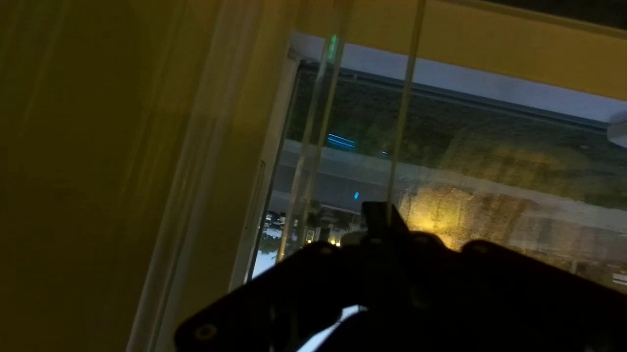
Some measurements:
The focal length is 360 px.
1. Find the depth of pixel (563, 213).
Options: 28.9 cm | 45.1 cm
28.9 cm
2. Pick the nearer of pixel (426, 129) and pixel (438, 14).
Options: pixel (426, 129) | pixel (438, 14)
pixel (438, 14)
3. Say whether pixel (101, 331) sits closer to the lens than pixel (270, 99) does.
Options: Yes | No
Yes
